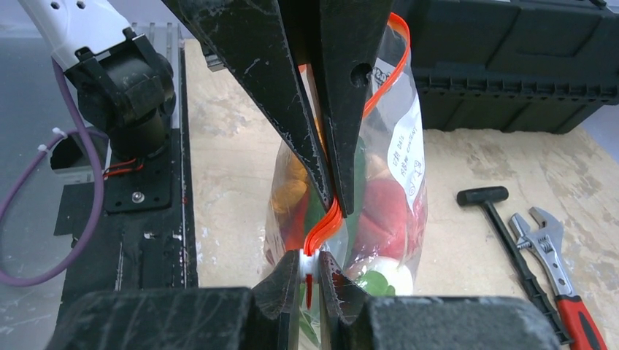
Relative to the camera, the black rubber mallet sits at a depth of 43.3 centimeters.
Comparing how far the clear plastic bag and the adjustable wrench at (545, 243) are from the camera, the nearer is the clear plastic bag.
